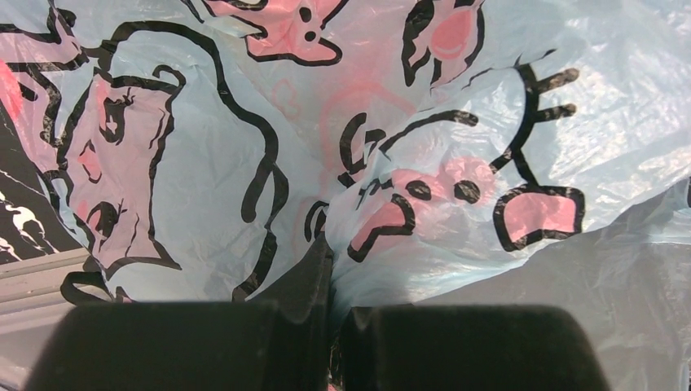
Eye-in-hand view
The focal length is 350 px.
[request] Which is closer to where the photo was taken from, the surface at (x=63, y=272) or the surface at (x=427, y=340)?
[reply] The surface at (x=427, y=340)
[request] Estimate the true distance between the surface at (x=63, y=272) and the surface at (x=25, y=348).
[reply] Roughly 5.8 in
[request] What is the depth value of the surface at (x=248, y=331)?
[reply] Roughly 1.3 in
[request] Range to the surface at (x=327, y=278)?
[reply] Roughly 3.8 in
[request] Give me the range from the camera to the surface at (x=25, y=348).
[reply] Roughly 14.8 in
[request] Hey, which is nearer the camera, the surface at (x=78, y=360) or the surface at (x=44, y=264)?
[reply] The surface at (x=78, y=360)
